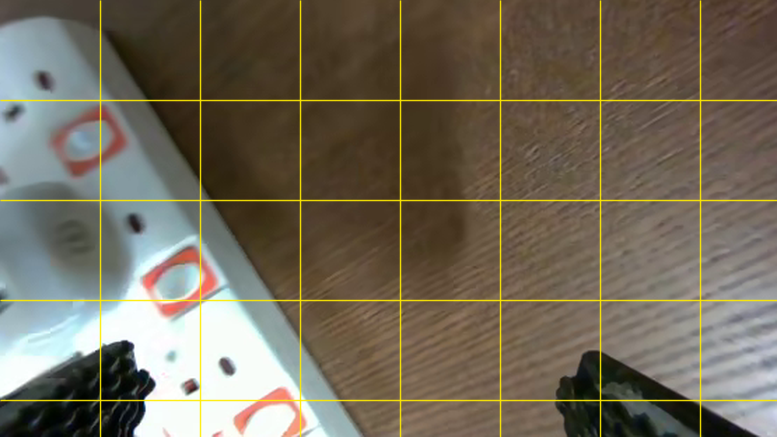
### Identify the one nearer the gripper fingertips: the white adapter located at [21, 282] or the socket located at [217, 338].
the socket

